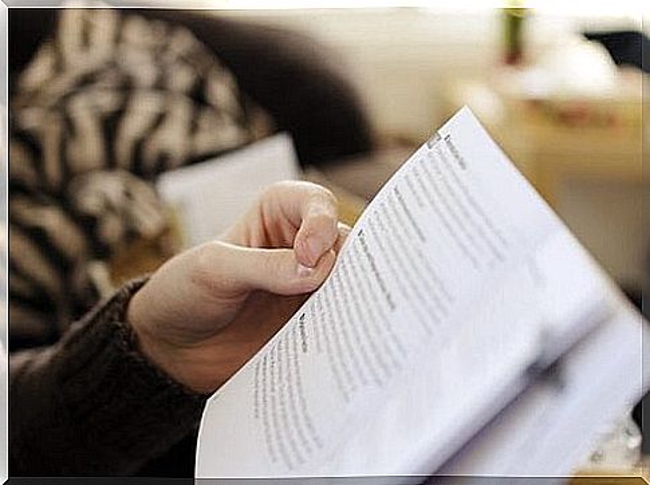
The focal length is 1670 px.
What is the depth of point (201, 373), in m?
1.008
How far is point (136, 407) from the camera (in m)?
1.040
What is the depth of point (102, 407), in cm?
105.6
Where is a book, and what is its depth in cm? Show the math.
Location: (437, 340)
Edge pixels: (196, 461), (594, 264)
Size in pixels = √((594 - 196)² + (461 - 264)²) = 444 px
Real size ≈ 23.0 cm
Distance = focal length × real size / size in pixels = 1670 × 23.0 / 444 = 86.5 cm
